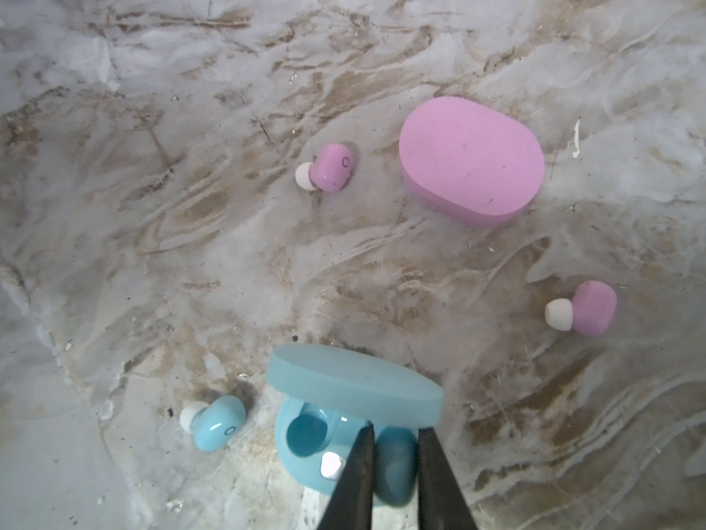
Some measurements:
between the pink earbud @ (331, 166) and the socket @ (304, 433), the one closer to the fingertips is the socket.
Of the closed pink case @ (472, 159) and the blue earbud @ (395, 469), the object with the larger distance to the gripper's fingertips is the closed pink case.
Vertical direction in the photo, the open blue case @ (293, 469) to the pink earbud @ (331, 166): up.
Considering only the image's vertical axis, the way the pink earbud @ (331, 166) lies from the lid @ (354, 386) is up.
The side of the image the closed pink case @ (472, 159) must move toward to reach the lid @ (354, 386) is the left.
